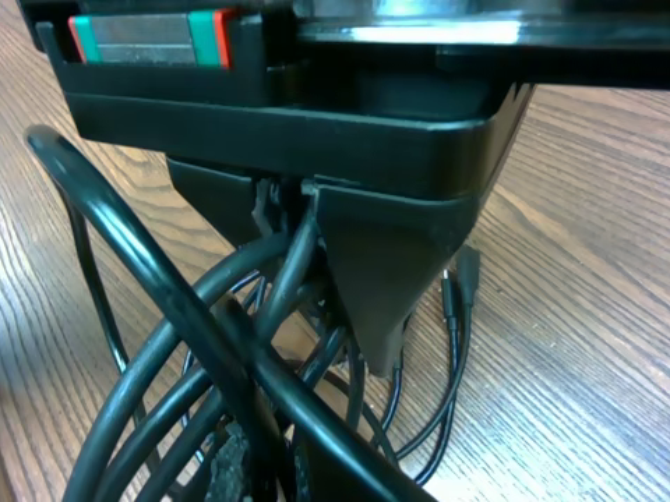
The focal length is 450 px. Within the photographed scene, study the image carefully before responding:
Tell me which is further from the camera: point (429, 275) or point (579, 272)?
point (579, 272)

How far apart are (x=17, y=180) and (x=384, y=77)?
0.434 m

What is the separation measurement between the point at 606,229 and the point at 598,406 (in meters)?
0.109

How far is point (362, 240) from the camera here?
0.209 ft

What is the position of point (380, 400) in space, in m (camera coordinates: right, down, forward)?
(0.024, 0.081, 0.248)

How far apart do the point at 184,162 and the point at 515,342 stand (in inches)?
9.14

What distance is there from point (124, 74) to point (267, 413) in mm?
58

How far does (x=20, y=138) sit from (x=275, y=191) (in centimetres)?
45.9

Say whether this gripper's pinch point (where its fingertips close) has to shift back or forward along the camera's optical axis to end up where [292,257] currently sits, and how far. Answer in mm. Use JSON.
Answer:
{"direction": "back", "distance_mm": 21}

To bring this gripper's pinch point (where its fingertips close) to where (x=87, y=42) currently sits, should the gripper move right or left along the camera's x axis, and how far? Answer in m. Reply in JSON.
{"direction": "left", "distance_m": 0.027}

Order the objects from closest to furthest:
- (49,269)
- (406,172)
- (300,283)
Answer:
(406,172) < (300,283) < (49,269)

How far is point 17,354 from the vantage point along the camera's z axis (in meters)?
0.284

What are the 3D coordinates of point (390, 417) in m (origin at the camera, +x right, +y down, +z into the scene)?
(0.028, 0.087, 0.239)

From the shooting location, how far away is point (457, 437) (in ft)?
0.771

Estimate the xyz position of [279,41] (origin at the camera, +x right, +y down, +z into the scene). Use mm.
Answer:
(-7, -25, 52)

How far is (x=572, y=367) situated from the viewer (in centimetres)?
24.8

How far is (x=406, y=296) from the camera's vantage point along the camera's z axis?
73 millimetres

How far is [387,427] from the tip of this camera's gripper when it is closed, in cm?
15.7

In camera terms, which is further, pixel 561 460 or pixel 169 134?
pixel 561 460

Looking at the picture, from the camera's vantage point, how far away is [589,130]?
1.084 feet

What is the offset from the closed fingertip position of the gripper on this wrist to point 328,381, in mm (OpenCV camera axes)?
(6, 38, 157)

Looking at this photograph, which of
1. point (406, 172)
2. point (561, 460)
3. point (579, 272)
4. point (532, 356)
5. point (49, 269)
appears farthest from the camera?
point (49, 269)

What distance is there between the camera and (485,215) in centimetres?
30.3

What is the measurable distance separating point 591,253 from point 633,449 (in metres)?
0.108

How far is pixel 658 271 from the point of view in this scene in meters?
0.271

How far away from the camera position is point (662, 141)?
0.318 m
